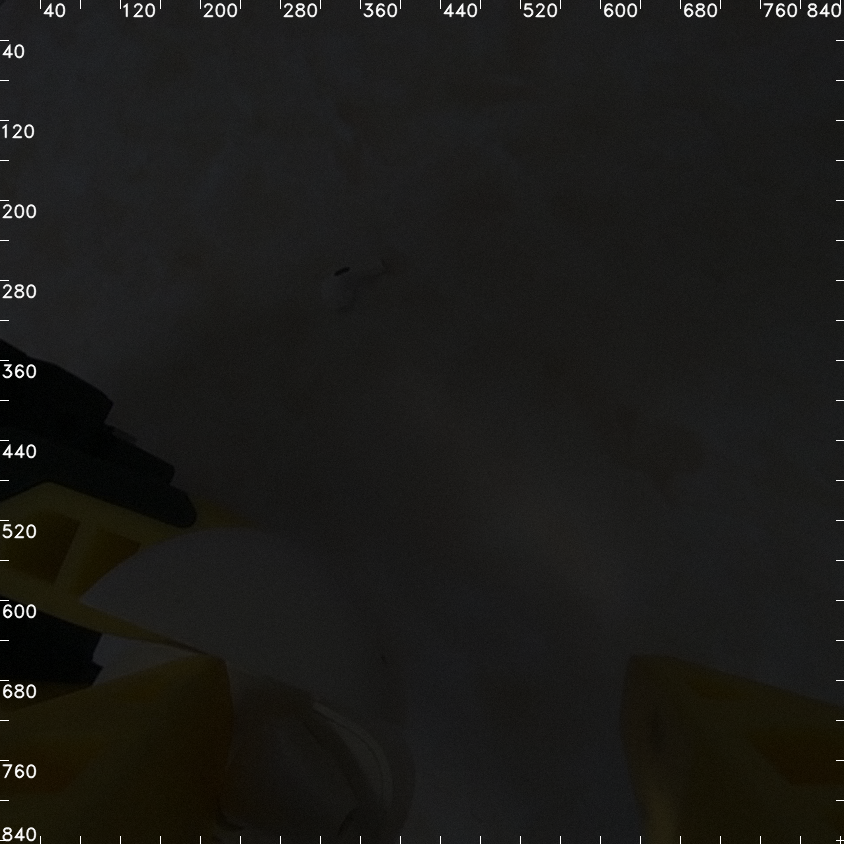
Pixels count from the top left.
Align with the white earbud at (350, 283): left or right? Left.
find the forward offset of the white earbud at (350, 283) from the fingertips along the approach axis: Approximately 10.0 in.
